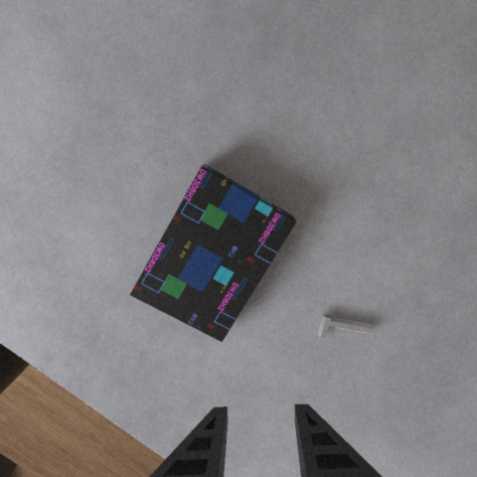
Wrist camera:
### What's the horizontal offset of the hex key near x=342, y=324 from the tool tip in this view? Use m. Answer in JSON. Positive means right.
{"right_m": 0.06}

### The spot at x=136, y=160 relative to the end effector axis, up/down, as seen from the wrist camera? Use m. Answer in JSON. Use signs: + is up.
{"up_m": 0.06}

### Which of the box near x=213, y=253 and the spot at x=369, y=115 is closer to the fingertips of the robot arm? Answer in JSON.
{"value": "box near x=213, y=253"}

### How far across, left or right, is the spot at x=136, y=160 from the jaws? Use m. Answer in JSON. Use signs: + is right.
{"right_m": -0.08}

### Is the gripper going to be short of the hex key near x=342, y=324 even after moving 0.1 m in the direction it points? Answer in JSON.
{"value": true}

### what depth is the spot at x=136, y=160 at
Use m. Answer in JSON.
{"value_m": 0.27}

